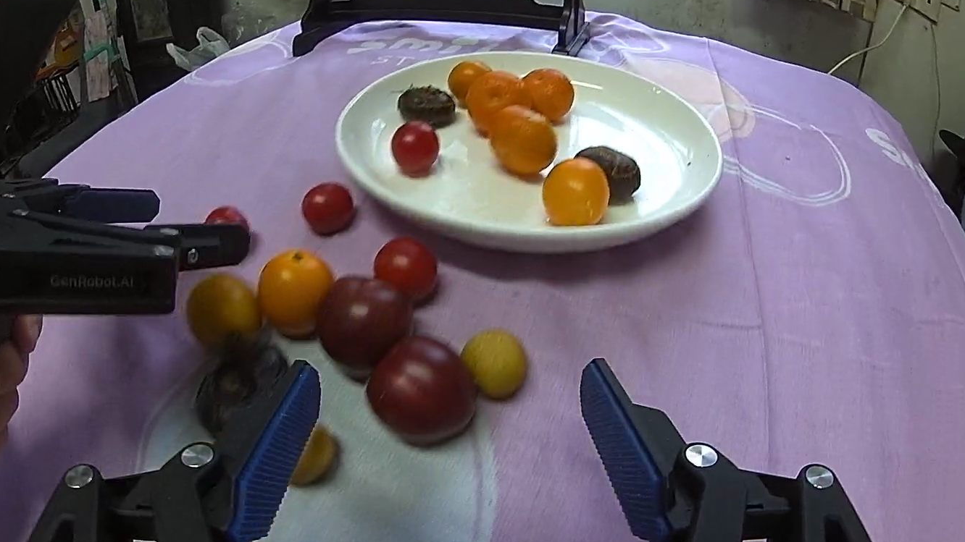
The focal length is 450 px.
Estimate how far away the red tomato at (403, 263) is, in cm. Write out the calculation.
Actual size ≈ 3.1 cm
Opposite edges: (380, 248), (436, 284)
Size in the image = √((436 - 380)² + (284 - 248)²) = 67 px
Distance = focal length · actual size / size in the image = 450 · 3.1 / 67 = 20.8 cm
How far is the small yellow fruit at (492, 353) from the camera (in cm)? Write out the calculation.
Actual size ≈ 2.7 cm
Opposite edges: (480, 332), (515, 392)
Size in the image = √((515 - 480)² + (392 - 332)²) = 69 px
Distance = focal length · actual size / size in the image = 450 · 2.7 / 69 = 17.6 cm
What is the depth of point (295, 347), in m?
0.20
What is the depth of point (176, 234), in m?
0.14
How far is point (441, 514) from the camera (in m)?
0.14
